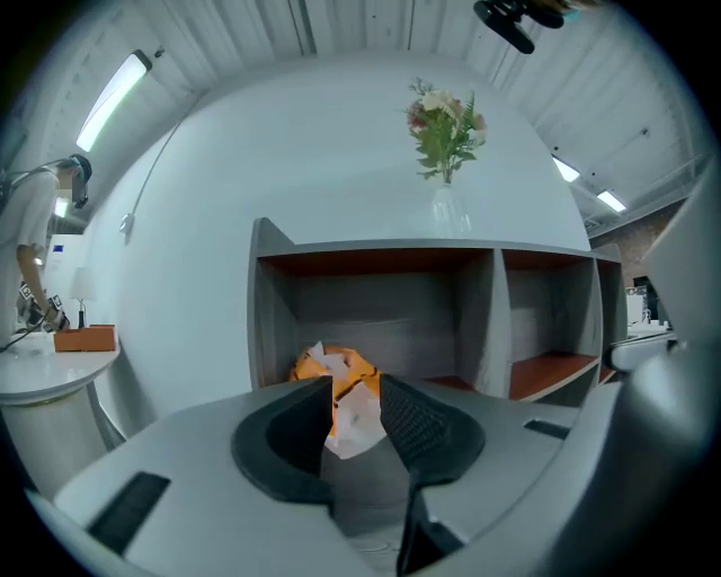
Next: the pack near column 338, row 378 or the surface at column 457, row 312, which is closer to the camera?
The pack near column 338, row 378 is nearer.

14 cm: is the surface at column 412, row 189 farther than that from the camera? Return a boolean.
True

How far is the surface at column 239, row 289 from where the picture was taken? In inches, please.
The depth is 12.9 in.

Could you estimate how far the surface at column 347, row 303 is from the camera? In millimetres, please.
Somewhere near 310 mm.

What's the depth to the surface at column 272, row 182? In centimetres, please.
The surface at column 272, row 182 sits about 36.2 cm away.

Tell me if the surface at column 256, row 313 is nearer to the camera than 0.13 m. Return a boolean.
False

